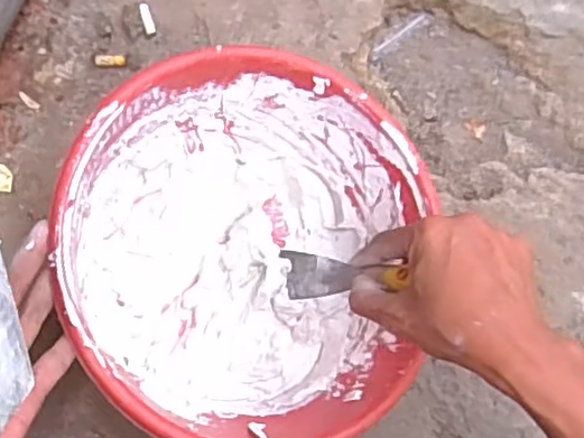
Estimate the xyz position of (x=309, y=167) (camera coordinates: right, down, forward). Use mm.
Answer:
(13, -39, 549)

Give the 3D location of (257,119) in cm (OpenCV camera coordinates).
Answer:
(-2.6, -7.3, 53.1)

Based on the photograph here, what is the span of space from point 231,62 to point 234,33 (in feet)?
0.451

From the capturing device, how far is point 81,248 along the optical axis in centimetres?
46.4

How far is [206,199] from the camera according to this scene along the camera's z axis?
537 millimetres

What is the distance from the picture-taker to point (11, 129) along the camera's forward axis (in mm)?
547

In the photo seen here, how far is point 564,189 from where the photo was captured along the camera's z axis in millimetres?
617

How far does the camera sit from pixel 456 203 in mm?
599

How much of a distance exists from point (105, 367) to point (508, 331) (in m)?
0.220

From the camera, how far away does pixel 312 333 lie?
531mm

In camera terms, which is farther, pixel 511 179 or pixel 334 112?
pixel 511 179

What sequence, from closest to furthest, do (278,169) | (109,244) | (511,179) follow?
1. (109,244)
2. (278,169)
3. (511,179)

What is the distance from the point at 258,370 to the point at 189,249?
0.339 feet

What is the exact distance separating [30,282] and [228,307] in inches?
6.65

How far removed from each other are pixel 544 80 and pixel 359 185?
212 mm

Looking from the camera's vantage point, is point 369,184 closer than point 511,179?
Yes

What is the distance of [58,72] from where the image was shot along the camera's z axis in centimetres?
56.6

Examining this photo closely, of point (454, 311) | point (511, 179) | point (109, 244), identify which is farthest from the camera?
point (511, 179)

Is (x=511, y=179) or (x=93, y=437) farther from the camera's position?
(x=511, y=179)

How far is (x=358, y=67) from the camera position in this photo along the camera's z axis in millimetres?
604

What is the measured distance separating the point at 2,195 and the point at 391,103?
0.324 metres

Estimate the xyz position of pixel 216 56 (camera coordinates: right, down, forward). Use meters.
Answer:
(-0.048, -0.103, 0.461)

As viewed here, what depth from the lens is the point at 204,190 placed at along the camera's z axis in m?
0.537
